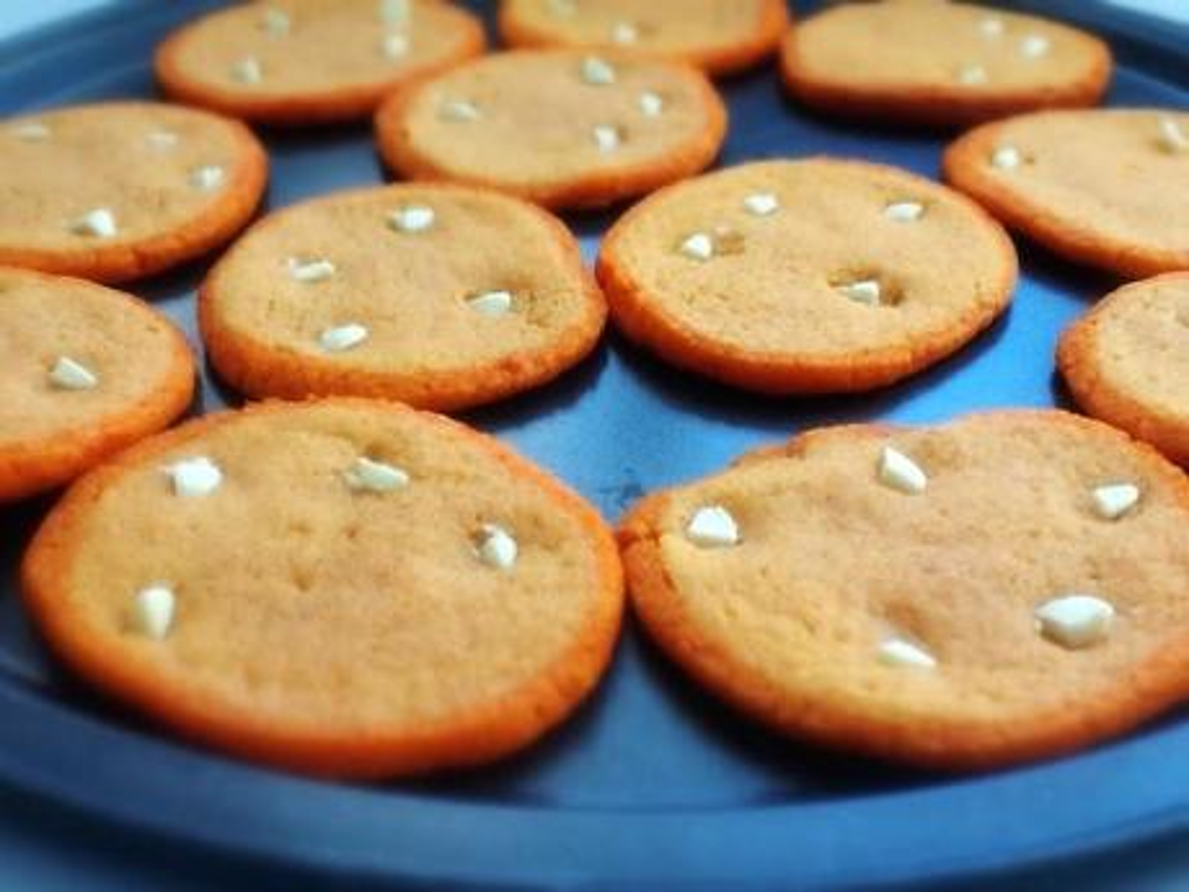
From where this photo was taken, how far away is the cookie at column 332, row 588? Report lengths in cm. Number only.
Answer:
30.4
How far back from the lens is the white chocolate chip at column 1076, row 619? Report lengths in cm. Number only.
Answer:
29.9
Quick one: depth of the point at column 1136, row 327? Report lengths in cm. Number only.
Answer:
35.6
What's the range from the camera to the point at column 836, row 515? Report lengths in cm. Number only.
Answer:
31.8
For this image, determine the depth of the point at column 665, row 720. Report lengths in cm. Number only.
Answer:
29.8
